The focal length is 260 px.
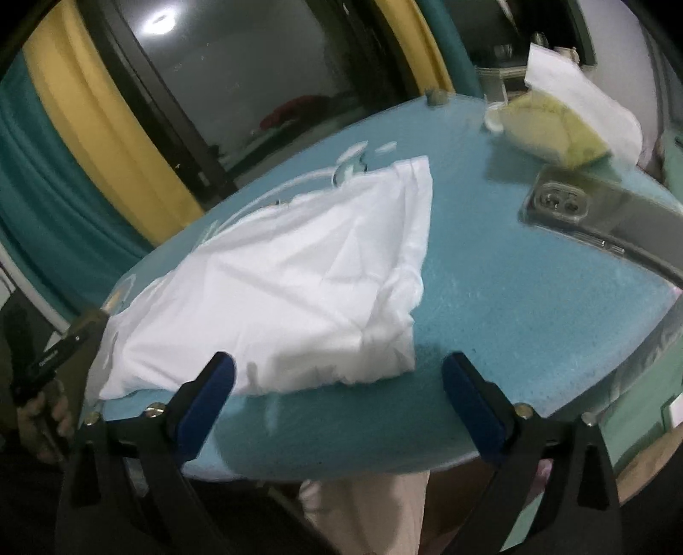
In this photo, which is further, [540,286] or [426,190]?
[426,190]

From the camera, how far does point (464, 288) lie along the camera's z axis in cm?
13.0

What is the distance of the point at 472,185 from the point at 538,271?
0.104 meters

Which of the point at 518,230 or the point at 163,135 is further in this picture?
the point at 163,135

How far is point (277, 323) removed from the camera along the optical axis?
0.171 meters

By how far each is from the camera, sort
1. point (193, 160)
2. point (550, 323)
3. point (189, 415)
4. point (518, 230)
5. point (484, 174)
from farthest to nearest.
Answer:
point (193, 160), point (484, 174), point (518, 230), point (550, 323), point (189, 415)

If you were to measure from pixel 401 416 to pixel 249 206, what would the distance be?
424mm

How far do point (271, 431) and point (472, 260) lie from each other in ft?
0.497

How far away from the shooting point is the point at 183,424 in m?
0.060

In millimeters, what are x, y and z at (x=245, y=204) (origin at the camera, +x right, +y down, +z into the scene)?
(-175, -149, 458)

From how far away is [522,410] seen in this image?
61mm

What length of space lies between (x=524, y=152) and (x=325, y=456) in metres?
0.288

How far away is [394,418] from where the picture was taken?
0.104 meters

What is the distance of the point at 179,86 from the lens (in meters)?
0.603

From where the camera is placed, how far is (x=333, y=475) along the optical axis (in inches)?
3.82

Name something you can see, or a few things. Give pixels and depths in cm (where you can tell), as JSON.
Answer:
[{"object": "garment", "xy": [290, 290], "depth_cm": 18.1}, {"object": "bench", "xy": [512, 299], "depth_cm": 11.1}, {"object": "phone", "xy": [598, 214]}, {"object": "tissue pack", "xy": [555, 128]}]

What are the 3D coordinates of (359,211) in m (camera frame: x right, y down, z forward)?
(0.018, -0.060, 0.212)

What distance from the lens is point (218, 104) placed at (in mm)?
744
